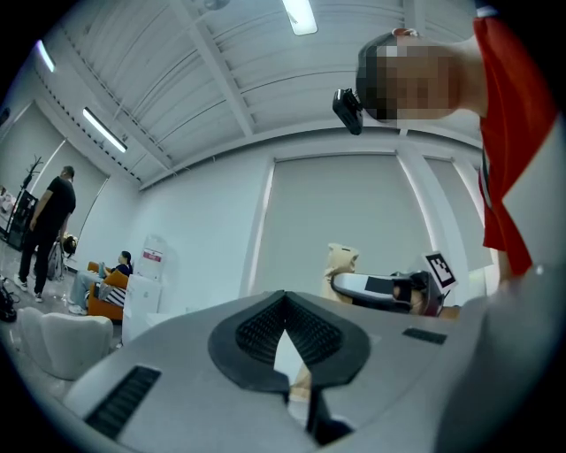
**Depth of the surface at <174, 128> from the viewer, in metres? No need to be exact. Number only.**
1.5

**Camera distance of the surface at <199, 217>, in metres? No need to be exact. Number only.**
1.4

**Tell me the distance from the viewpoint to the surface at <339, 145>. Measure in metres. No need to be exact. Number only.**
1.4

